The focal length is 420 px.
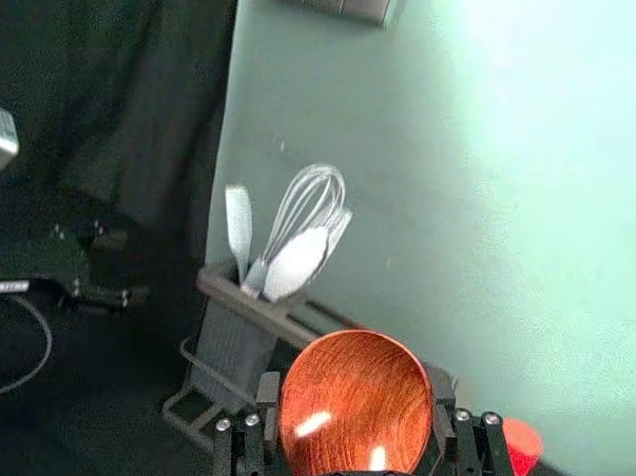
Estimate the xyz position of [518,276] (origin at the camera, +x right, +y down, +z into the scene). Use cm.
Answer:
(37.5, 7.2, 76.9)

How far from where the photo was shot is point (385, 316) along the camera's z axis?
2.983 ft

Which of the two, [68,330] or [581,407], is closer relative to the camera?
[68,330]

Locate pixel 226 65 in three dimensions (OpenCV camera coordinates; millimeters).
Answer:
(-196, -370, 885)

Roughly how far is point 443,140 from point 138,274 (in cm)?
58.3

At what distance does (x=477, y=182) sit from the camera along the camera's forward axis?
771 millimetres

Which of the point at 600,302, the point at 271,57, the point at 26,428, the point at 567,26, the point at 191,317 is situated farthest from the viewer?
the point at 271,57

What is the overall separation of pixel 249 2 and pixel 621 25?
2.310 feet

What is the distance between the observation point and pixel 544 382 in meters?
0.783

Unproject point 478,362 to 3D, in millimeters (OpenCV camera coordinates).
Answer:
(325, 253, 836)

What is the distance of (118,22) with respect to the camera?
77.5cm

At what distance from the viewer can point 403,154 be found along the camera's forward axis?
2.708ft

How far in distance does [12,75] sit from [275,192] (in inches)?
20.81

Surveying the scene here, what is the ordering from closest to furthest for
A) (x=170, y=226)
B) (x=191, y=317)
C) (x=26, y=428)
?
1. (x=26, y=428)
2. (x=191, y=317)
3. (x=170, y=226)

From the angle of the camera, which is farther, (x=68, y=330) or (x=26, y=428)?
(x=68, y=330)

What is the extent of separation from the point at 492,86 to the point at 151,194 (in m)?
0.759

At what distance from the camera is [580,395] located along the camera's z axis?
0.760 metres

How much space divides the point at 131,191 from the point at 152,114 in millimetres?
186

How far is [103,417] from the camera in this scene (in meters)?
0.385

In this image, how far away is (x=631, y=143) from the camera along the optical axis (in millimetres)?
651

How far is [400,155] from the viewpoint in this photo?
2.716 ft

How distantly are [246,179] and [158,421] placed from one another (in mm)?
693

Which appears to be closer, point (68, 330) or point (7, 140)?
point (7, 140)
